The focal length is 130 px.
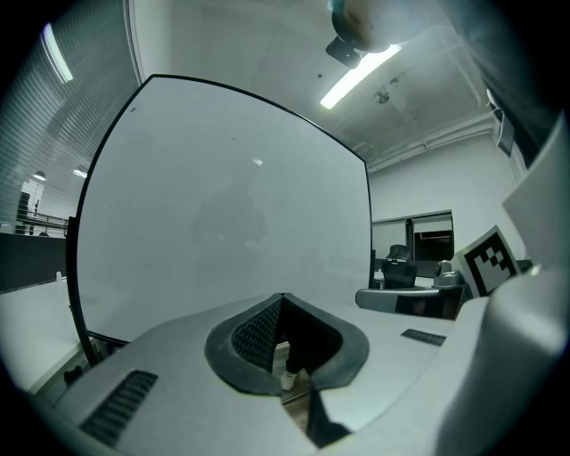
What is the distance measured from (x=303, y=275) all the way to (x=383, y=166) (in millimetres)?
2650

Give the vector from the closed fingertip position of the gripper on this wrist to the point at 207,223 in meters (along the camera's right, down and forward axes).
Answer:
(-0.181, -0.062, 0.172)

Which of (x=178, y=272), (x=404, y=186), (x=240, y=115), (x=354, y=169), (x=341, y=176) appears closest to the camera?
(x=178, y=272)

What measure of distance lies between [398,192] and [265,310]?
283.3 cm

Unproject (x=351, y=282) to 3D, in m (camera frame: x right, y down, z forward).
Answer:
(0.289, 0.238, 0.522)

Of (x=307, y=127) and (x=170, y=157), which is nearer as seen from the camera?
(x=170, y=157)

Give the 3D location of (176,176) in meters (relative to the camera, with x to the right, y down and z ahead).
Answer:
(-0.247, -0.117, 0.250)

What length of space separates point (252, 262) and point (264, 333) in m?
0.256

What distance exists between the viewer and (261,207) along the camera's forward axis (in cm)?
35.1

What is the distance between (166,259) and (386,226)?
9.535ft

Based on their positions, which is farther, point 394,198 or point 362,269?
point 394,198

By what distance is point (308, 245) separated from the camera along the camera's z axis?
41.9 centimetres

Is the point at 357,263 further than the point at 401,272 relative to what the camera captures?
No

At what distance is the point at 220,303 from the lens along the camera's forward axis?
0.274m

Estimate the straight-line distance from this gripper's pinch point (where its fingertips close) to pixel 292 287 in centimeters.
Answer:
29.2

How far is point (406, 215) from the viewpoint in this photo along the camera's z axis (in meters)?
1.827

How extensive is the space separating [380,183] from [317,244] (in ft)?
8.691

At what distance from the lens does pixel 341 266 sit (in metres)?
0.494

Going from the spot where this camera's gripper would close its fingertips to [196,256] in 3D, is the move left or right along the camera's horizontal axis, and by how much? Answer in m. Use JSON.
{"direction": "left", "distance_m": 0.201}

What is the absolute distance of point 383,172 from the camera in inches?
84.02

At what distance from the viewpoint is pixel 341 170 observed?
0.554 m

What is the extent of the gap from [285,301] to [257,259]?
24.7cm

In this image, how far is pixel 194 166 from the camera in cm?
27.2

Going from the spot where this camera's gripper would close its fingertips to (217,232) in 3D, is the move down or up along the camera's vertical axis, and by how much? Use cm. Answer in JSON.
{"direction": "up", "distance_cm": 4.4}

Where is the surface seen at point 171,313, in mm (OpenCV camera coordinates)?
(-251, 192, 216)

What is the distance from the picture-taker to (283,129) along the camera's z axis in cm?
41.4

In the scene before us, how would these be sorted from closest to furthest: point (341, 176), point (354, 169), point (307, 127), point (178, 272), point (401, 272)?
point (178, 272) → point (307, 127) → point (341, 176) → point (354, 169) → point (401, 272)
